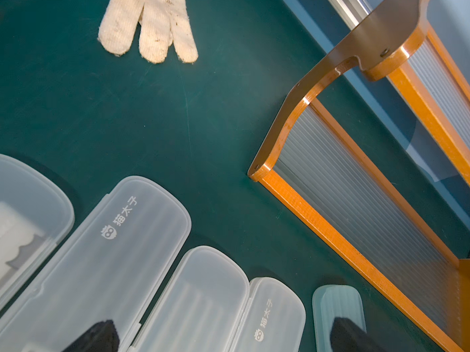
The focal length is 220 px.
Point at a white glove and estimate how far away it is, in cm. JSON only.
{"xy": [149, 2], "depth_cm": 24.7}
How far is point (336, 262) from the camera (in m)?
0.307
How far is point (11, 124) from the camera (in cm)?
17.3
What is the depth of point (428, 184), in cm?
51.4
